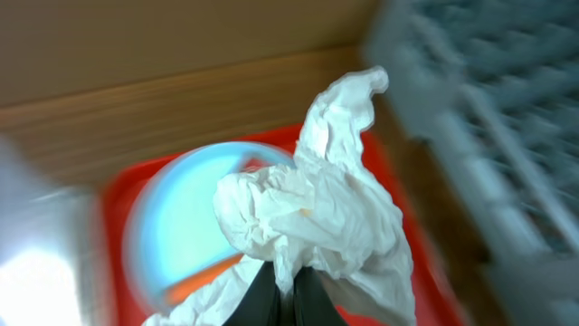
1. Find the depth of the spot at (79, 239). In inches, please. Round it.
11 inches
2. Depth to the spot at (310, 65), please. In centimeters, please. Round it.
40 centimeters
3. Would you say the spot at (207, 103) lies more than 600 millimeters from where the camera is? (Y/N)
N
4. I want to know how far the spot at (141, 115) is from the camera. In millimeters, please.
346 millimeters
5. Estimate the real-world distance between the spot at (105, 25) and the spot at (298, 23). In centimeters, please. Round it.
21 centimeters
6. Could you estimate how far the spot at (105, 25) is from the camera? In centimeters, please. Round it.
28 centimeters
